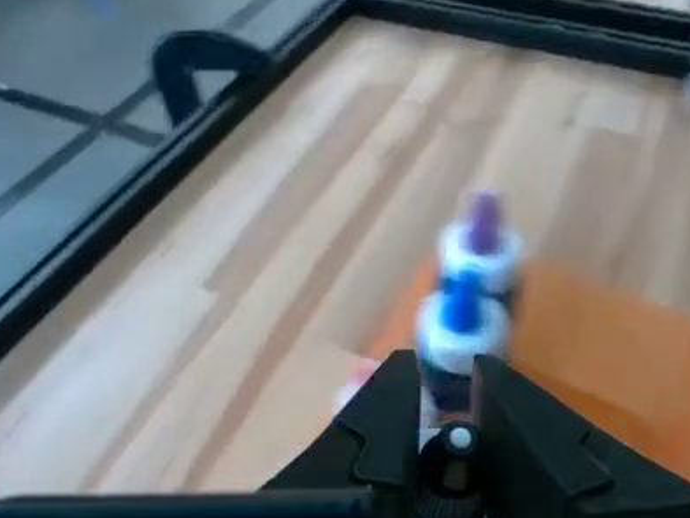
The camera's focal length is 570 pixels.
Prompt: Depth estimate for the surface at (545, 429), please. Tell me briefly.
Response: Depth: 7.1 cm.

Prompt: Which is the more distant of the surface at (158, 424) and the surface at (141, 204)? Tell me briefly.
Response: The surface at (141, 204), it's more distant.

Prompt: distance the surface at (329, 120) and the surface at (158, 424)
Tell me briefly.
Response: About 26.1 cm.

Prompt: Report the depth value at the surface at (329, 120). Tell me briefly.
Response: It's 44.9 cm away.

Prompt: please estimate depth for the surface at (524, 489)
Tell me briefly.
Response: Roughly 7.3 cm from the viewpoint.

